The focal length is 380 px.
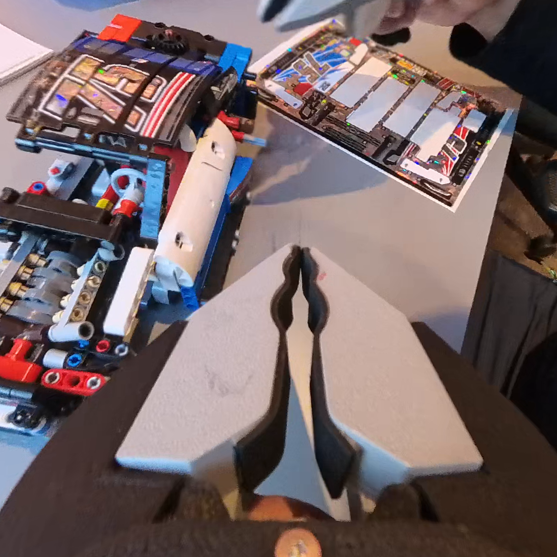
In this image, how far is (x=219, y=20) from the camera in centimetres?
36.2

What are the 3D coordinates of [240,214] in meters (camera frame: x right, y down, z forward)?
(-0.022, -0.040, 0.246)

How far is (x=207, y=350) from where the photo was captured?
0.088 m

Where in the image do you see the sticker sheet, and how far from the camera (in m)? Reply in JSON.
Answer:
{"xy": [384, 120], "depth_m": 0.314}

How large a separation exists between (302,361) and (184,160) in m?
0.120

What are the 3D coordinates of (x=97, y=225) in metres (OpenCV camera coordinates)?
(-0.075, -0.022, 0.169)

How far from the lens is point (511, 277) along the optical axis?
0.355m

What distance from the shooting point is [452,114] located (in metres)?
0.330

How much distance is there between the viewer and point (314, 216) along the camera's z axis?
253mm

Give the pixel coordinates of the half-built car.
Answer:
[92,205]

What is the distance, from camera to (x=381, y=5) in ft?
0.681

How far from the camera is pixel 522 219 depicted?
1221mm

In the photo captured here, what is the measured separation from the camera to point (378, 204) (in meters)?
0.265

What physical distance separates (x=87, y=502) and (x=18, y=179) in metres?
0.239
